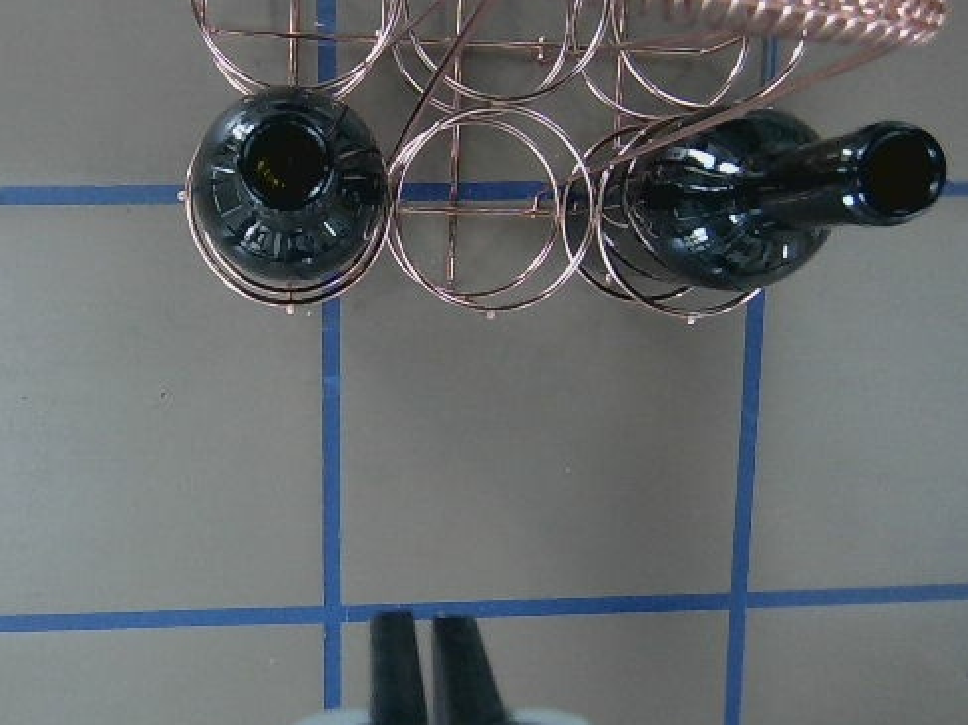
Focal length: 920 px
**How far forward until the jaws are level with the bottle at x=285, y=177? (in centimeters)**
9.1

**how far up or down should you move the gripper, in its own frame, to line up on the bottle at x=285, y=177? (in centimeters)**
up by 9.1

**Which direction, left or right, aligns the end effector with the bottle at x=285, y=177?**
left

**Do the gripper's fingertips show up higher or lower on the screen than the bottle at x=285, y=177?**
lower

